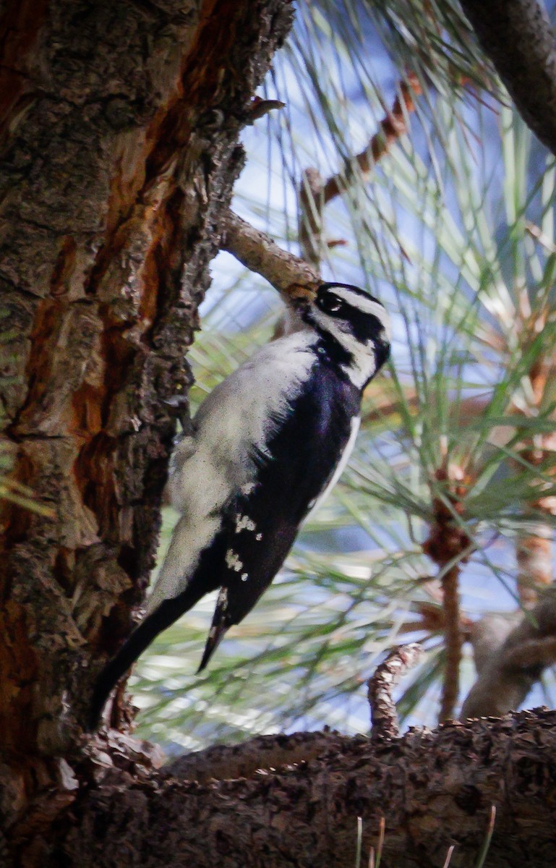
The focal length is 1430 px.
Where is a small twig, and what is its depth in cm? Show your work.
Pixel: (448, 566)
Edge pixels: (446, 454), (448, 717)
Size in pixels = √((448 − 446)² + (717 − 454)²) = 263 px
Physical size ≈ 12.0 cm
Distance from the camera = focal length × physical size / size in pixels = 1430 × 12.0 / 263 = 65.2 cm
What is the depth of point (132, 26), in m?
0.53
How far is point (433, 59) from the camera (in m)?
0.63
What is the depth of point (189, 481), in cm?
68.5
